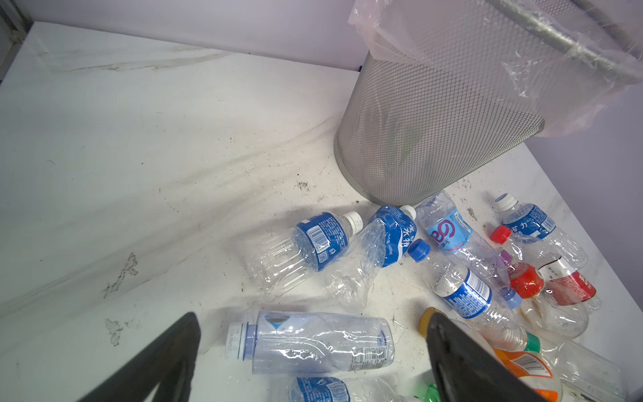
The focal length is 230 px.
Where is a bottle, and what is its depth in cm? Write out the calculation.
Position in the image: (291, 342)
Edge pixels: (226, 341), (393, 345)
Apparent span = √((393 - 226)² + (345 - 341)²) = 167 px
Physical span ≈ 18.3 cm
Depth = focal length · physical span / apparent span = 230 · 18.3 / 167 = 25.2 cm
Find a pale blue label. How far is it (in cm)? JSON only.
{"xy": [452, 232], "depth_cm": 35.7}
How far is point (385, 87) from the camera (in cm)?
28.6
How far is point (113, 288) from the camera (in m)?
0.250
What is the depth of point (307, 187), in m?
0.381
